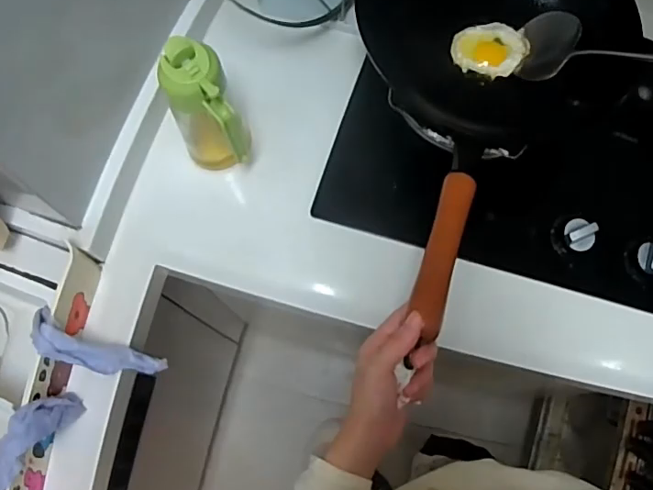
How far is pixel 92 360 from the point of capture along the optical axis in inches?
21.62

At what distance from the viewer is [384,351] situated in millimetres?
437

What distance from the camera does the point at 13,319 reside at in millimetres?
815

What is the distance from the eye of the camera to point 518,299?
1.966 ft

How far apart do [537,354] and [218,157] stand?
0.422 metres

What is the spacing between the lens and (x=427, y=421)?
131.9cm

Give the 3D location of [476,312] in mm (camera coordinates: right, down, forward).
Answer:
(163, 75, 601)

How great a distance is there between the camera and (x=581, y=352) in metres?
0.583

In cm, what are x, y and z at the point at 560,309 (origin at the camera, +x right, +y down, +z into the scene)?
(26.2, 7.2, 59.5)

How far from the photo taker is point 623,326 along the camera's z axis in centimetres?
58.4

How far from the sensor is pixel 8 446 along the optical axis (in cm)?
47.9

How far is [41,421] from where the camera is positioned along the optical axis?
508 millimetres

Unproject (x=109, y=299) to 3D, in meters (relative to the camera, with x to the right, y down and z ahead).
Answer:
(-0.251, 0.061, 0.614)
